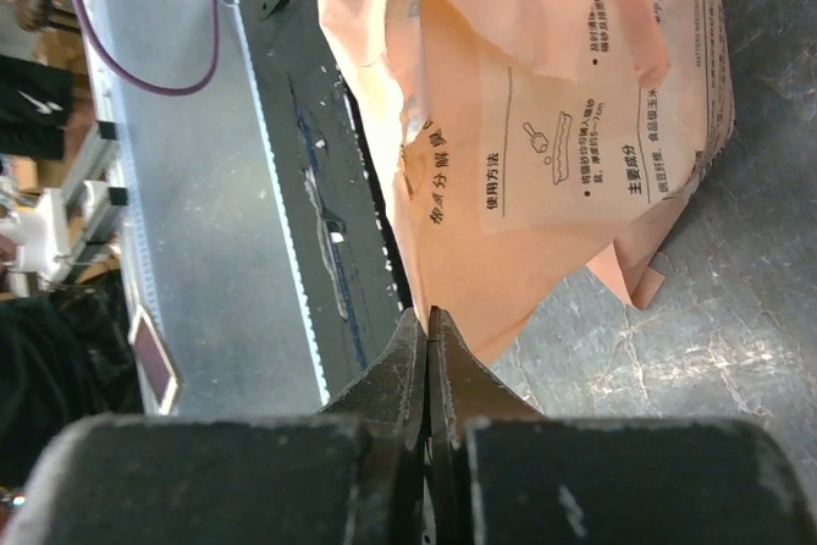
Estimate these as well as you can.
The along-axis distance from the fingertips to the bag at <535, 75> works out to 55 mm.
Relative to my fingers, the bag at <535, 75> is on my right.
